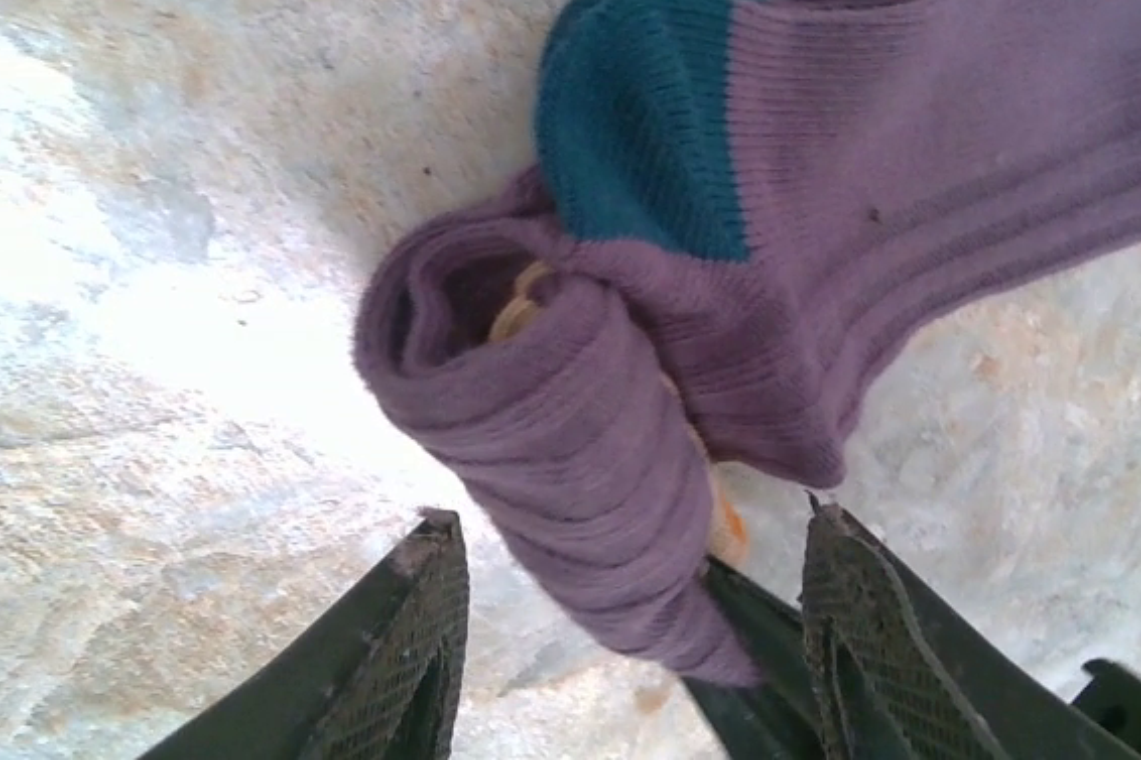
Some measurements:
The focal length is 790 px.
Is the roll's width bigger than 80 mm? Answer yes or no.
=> no
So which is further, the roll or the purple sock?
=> purple sock
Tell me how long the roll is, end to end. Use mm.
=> 89
